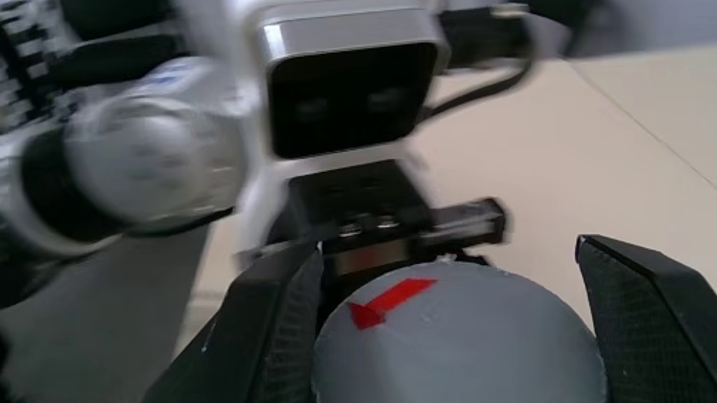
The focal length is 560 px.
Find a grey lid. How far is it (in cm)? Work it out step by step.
Location: (453, 395)
Edges: (317, 397), (606, 397)
Apparent size = 606 − 317 = 289 px
Real size ≈ 4.4 cm
Depth = focal length × real size / apparent size = 560 × 4.4 / 289 = 8.5 cm
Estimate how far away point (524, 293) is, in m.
0.103
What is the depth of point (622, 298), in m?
0.087
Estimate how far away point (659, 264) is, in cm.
8.2
